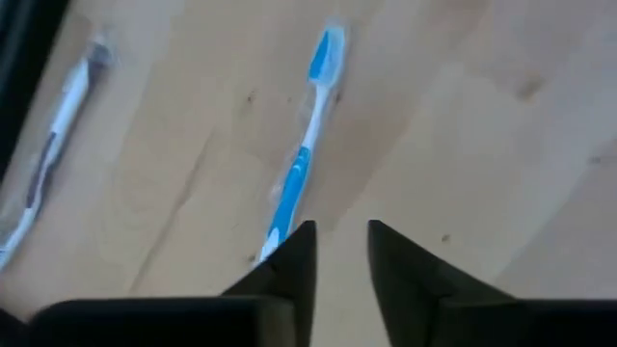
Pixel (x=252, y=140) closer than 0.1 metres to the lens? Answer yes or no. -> no
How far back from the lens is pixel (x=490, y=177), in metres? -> 0.173
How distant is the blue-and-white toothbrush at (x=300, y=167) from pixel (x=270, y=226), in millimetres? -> 42
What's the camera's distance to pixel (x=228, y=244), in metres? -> 0.203
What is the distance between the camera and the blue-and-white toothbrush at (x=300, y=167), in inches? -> 7.4
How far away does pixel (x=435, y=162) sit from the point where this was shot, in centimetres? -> 17.6
